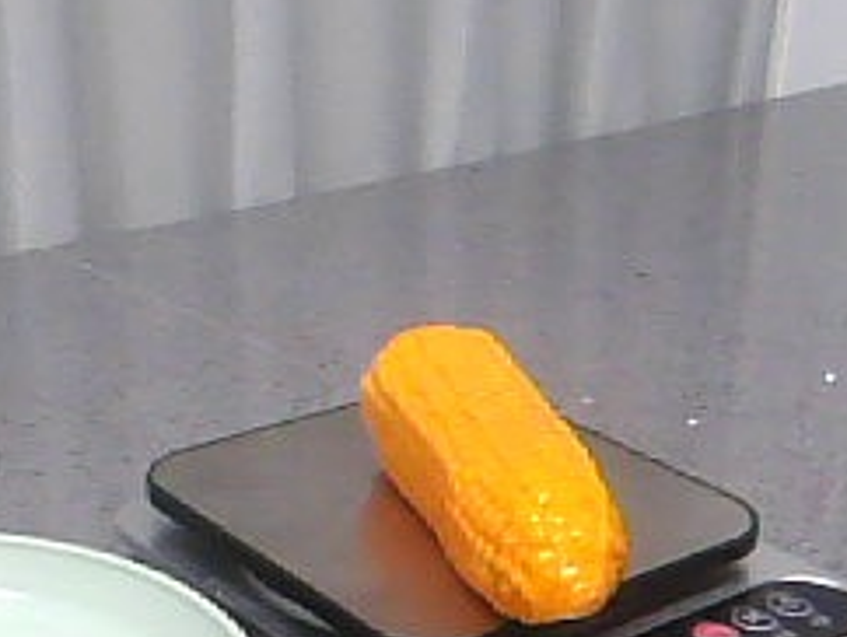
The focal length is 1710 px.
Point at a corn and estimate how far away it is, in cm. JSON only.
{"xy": [516, 502], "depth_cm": 42.3}
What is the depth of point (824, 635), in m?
0.45
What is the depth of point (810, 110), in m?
1.10
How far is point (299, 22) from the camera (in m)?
0.85
